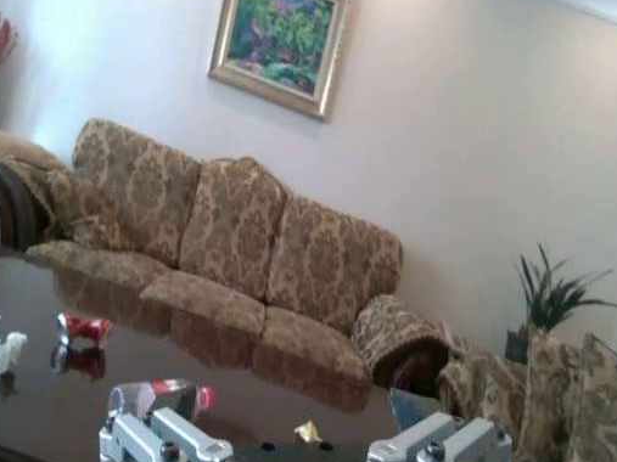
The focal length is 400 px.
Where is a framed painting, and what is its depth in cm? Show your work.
Location: (284, 17)
Edges: (220, 26), (340, 50)
Size in pixels = sqrt((340 - 220)**2 + (50 - 26)**2) = 122 px
Actual size ~ 78.9 cm
Depth = focal length * actual size / size in pixels = 400 * 78.9 / 122 = 258.7 cm
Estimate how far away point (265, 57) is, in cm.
257.8
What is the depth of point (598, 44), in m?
2.541
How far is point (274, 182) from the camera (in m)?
2.436
